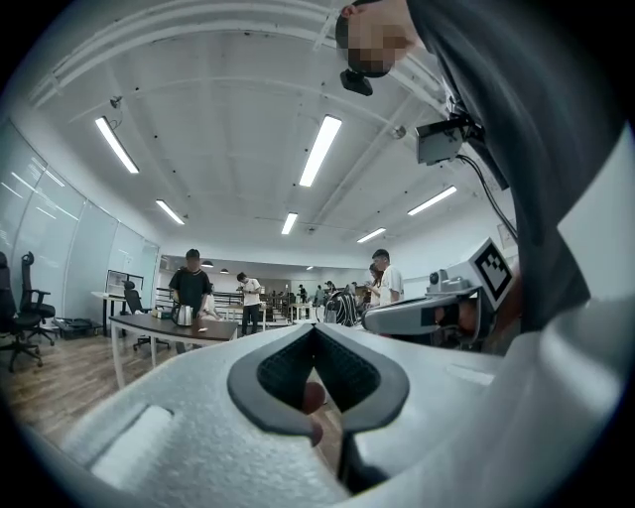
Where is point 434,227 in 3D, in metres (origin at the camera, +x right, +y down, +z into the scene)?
(3.622, -0.758, 3.779)

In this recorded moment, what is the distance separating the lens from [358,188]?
335.7 cm

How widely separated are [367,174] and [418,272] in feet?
11.416

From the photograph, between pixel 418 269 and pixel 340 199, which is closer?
pixel 340 199

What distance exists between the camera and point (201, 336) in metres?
0.960

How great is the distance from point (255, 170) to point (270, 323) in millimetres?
4771

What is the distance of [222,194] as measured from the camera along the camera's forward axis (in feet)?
12.614

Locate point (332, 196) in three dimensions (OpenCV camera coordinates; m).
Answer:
(0.477, -1.420, 3.645)

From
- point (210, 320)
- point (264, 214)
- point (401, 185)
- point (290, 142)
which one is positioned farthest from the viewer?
point (264, 214)

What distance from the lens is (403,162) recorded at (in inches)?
96.66

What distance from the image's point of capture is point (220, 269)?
20.325 feet

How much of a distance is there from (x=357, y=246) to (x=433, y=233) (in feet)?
10.540

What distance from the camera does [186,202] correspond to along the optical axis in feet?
12.420

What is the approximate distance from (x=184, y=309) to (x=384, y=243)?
615.5 cm

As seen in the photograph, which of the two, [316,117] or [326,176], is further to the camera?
[326,176]

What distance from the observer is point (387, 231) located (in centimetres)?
529.9

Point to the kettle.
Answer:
(184, 317)

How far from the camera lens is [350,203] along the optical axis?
4007 mm
